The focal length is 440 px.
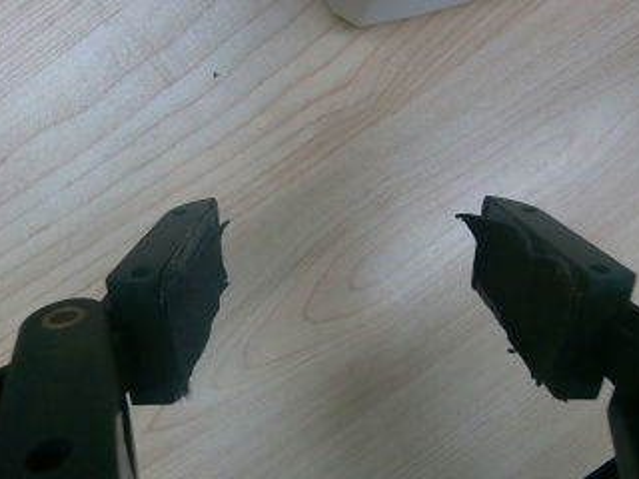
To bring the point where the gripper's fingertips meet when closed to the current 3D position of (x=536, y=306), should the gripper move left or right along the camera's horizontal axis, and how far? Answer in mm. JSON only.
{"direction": "right", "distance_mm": 37}

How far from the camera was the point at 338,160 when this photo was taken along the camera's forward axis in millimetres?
164

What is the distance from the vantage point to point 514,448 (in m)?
0.183

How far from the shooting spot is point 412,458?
7.06 inches

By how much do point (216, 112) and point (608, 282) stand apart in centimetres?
13.3

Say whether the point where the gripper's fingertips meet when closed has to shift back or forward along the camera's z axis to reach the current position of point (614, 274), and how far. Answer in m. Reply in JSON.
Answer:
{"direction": "back", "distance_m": 0.035}

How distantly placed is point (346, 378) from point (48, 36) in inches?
6.52

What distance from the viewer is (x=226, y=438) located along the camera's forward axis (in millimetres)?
172

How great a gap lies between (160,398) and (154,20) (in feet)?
0.435

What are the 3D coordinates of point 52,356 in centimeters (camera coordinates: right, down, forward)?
(-3.9, 1.7, 6.3)

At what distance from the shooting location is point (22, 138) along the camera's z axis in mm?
153

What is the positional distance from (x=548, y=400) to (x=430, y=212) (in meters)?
0.096

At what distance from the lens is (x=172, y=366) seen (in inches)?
3.03

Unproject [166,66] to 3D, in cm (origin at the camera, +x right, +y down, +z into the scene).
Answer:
(-5.5, -6.2, 15.5)

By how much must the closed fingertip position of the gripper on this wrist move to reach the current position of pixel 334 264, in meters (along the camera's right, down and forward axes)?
(0.001, 0.014, 0.061)

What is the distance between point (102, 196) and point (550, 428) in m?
0.204

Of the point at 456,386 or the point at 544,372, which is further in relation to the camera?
the point at 456,386

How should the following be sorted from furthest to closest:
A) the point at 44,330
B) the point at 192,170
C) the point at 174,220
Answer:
the point at 192,170 > the point at 174,220 > the point at 44,330

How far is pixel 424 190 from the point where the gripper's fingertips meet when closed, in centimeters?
7.2

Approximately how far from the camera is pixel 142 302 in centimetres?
7.3

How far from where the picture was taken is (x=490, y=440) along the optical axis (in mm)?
182

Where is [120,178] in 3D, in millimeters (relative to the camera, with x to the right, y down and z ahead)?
(-72, -22, 157)

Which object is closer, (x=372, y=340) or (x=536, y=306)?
(x=536, y=306)

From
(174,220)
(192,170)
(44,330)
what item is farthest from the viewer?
(192,170)

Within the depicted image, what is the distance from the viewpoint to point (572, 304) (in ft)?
0.243

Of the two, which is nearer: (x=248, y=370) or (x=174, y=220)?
(x=174, y=220)

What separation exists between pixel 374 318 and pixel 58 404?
0.425 feet
